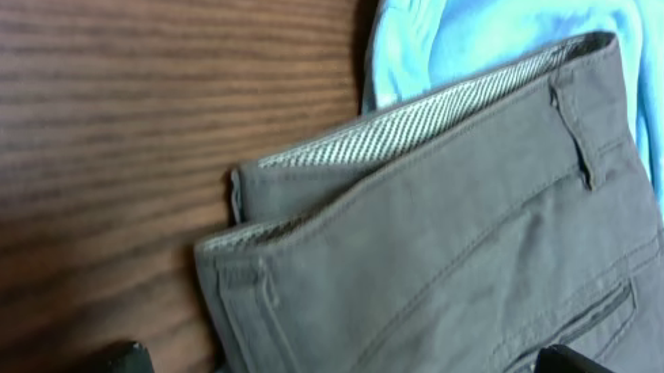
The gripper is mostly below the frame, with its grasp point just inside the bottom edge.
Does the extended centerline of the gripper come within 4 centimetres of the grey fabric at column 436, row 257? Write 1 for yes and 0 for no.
1
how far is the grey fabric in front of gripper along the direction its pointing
Approximately 4.6 centimetres.
